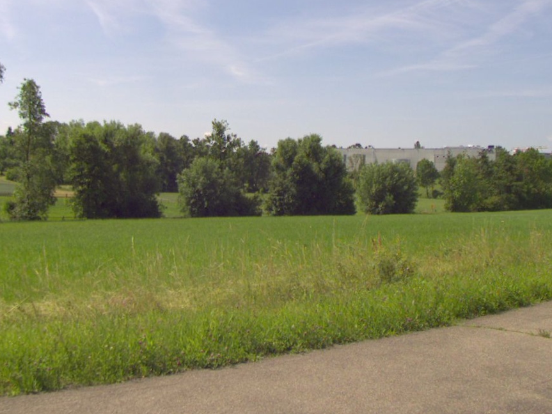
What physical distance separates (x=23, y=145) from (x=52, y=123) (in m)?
4.70

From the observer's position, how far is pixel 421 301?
739cm

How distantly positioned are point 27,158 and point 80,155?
247 inches

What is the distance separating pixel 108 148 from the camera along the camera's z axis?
7280 cm

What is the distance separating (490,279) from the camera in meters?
9.03

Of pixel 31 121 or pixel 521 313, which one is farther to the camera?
pixel 31 121

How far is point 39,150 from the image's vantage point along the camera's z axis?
68301 millimetres

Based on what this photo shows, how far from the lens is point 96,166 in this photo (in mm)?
72232

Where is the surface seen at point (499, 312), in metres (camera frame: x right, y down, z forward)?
(2.68, 1.23, 8.08)

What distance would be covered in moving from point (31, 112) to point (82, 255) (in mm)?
54731

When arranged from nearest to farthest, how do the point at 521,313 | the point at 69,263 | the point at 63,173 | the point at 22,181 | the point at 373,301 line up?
the point at 373,301 < the point at 521,313 < the point at 69,263 < the point at 22,181 < the point at 63,173

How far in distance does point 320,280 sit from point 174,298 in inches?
81.2

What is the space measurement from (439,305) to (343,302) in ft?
3.85

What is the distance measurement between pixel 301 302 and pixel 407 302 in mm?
1221

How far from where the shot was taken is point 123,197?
77.3 meters

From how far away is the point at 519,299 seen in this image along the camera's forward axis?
897 centimetres

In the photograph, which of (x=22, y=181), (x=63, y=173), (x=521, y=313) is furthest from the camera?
(x=63, y=173)

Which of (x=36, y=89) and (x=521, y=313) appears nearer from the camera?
(x=521, y=313)

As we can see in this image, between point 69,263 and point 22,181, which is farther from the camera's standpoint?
point 22,181

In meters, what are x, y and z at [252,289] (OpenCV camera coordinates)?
(-0.33, 1.04, 8.34)

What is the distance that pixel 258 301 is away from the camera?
7676mm

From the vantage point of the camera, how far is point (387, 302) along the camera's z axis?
748 centimetres

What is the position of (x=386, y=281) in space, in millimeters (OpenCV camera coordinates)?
(1630, 1093, 9857)
